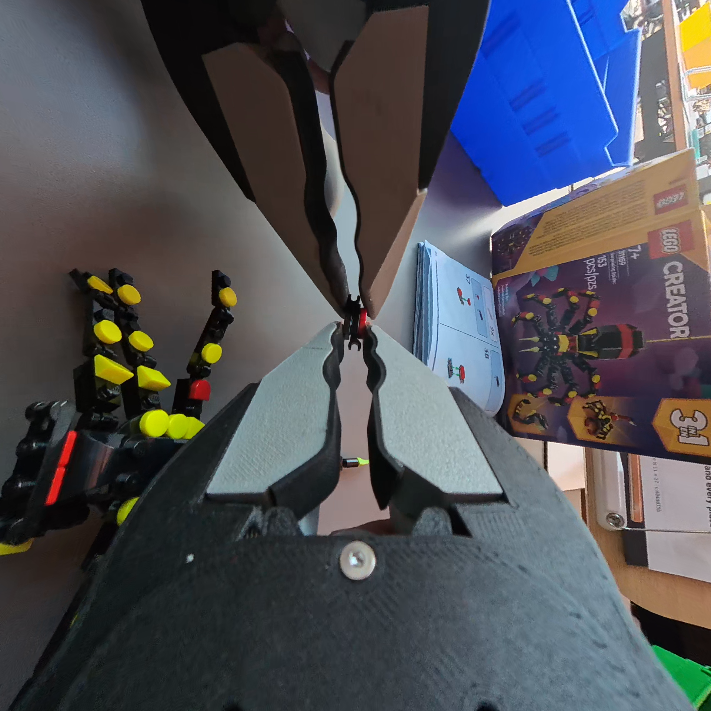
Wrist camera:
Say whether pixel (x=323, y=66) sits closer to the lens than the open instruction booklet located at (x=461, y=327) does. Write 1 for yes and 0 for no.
1
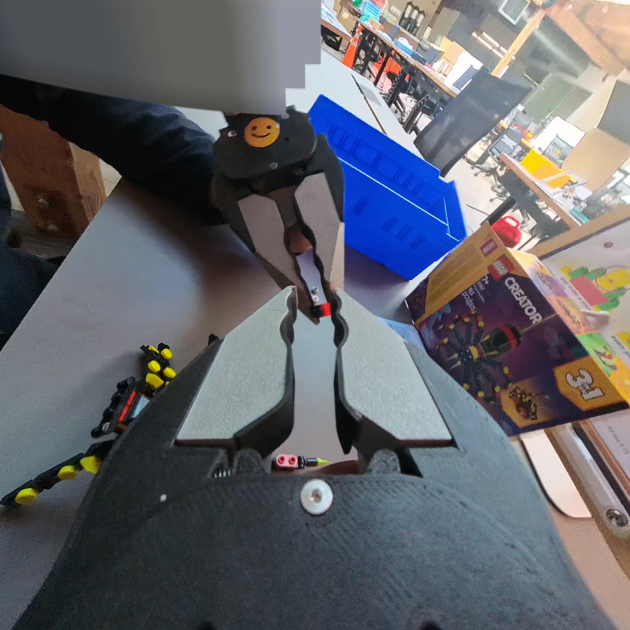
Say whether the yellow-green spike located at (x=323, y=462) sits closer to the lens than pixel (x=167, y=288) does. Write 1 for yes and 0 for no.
1
